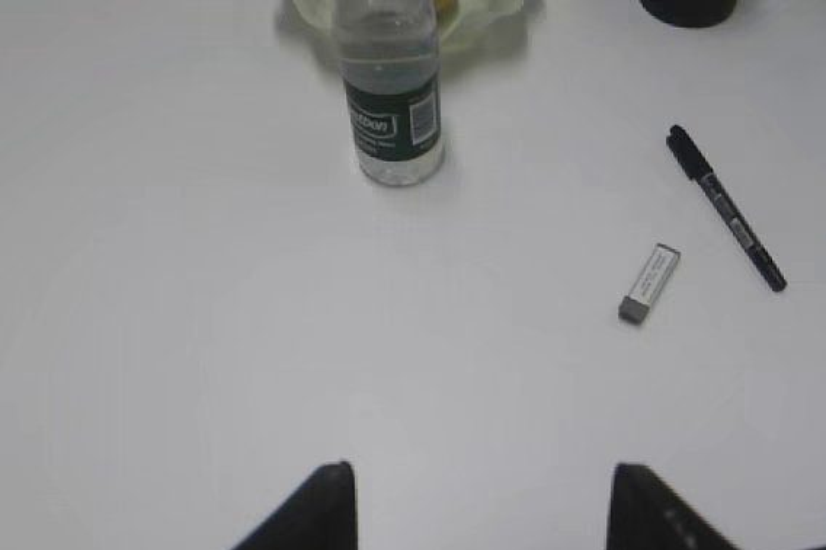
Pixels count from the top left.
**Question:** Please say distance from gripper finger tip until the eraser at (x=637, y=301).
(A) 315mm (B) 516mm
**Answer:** A

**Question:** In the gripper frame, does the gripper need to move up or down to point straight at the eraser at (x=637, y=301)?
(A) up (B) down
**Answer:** B

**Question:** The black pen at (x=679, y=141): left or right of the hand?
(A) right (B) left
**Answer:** A

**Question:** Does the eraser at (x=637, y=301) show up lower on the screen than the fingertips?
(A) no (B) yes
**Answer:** A

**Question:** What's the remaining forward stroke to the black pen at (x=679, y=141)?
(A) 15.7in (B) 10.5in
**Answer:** A

